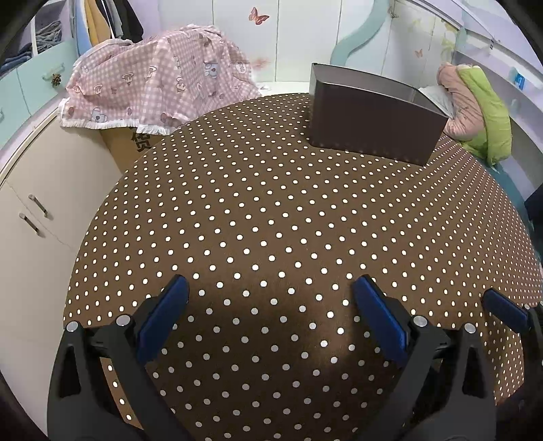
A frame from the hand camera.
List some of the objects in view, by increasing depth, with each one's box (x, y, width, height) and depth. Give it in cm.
- dark brown box: [309, 63, 139, 103], 15.7 cm
- cardboard box: [100, 127, 64, 44], 71.8 cm

